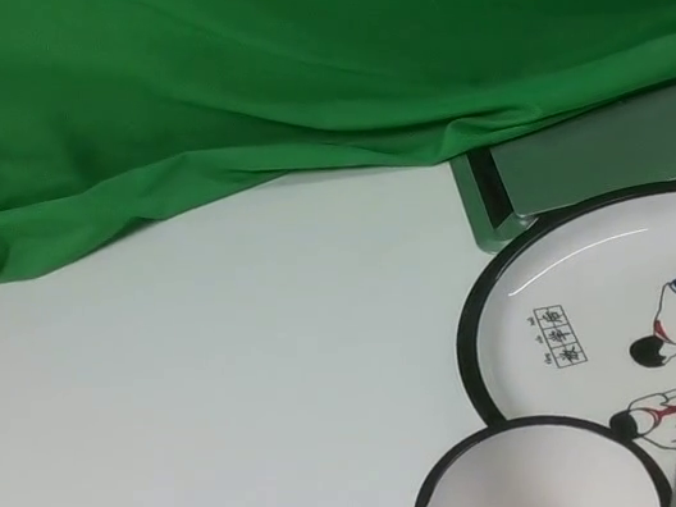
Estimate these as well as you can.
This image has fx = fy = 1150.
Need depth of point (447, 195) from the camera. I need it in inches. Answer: 24.6 inches
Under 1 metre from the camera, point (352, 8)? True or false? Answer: true
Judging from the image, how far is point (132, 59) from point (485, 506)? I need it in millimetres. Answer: 353 millimetres
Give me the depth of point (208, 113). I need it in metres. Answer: 0.657 metres
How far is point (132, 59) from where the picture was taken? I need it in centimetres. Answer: 63.1 centimetres
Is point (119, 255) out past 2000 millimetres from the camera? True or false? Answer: false
